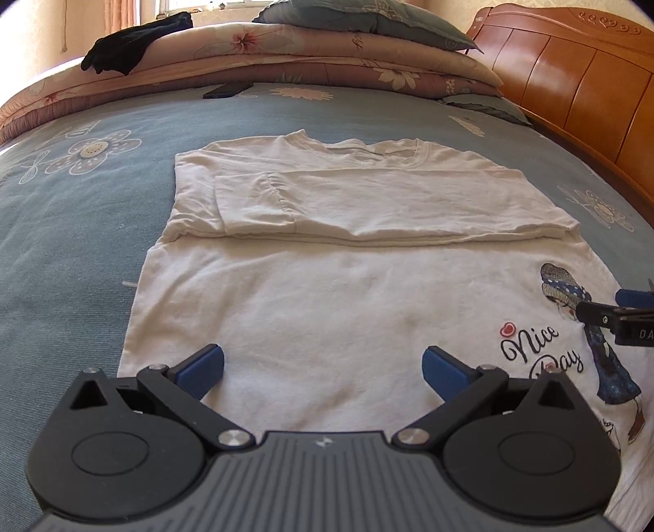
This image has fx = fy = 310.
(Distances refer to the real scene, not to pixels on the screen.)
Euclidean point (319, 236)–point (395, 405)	5 inches
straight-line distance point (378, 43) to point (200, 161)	31 inches
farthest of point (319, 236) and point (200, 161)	point (200, 161)
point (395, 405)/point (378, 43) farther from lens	point (378, 43)
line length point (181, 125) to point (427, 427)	20 inches
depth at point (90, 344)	5 inches
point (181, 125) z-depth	16 inches
